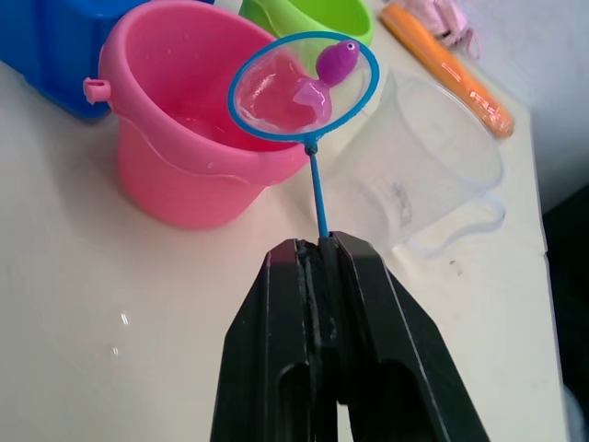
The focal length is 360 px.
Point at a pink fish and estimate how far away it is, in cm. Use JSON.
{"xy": [338, 61], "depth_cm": 17.3}
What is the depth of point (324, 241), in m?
0.082
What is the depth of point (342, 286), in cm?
6.9
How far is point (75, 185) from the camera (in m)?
0.202
